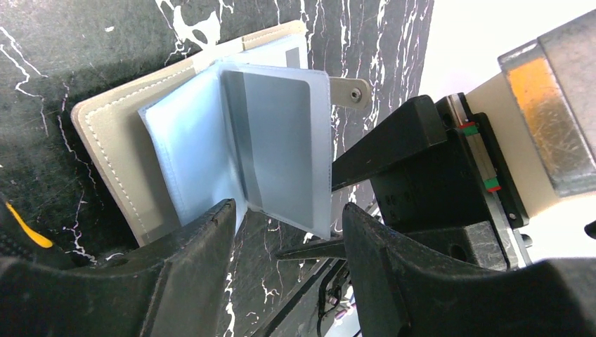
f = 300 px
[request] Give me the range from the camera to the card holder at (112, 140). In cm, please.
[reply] It's about 10.6 cm away.
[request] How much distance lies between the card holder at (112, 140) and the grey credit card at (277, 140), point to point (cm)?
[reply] Roughly 7.0 cm.
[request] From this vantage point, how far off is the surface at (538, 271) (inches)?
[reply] 1.4 in, roughly.
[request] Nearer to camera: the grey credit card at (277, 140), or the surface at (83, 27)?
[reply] It's the surface at (83, 27).
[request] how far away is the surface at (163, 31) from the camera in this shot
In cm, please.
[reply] Roughly 13.1 cm from the viewpoint.
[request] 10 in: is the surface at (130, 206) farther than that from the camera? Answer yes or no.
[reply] No
